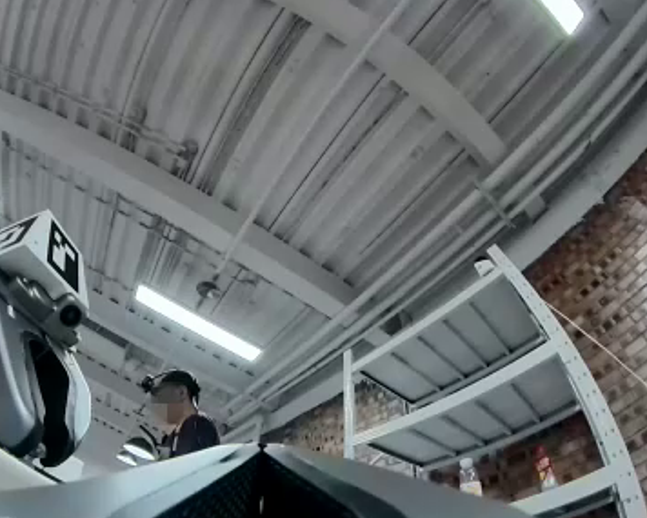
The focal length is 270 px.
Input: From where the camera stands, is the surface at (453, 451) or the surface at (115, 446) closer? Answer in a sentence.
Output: Of the surface at (453, 451) and the surface at (115, 446), the shallower in depth is the surface at (453, 451).
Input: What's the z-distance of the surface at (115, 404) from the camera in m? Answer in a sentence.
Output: The surface at (115, 404) has a depth from the camera of 2.63 meters.
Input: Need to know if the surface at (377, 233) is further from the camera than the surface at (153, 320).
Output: Nope.
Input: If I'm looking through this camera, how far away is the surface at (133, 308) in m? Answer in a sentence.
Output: From the lens, the surface at (133, 308) is about 2.48 meters away.
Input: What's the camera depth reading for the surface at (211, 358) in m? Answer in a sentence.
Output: The scene depth at the surface at (211, 358) is 2.76 meters.
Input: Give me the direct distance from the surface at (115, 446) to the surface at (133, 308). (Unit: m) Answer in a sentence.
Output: Measured in 3D, the distance from the surface at (115, 446) to the surface at (133, 308) is 1.95 meters.
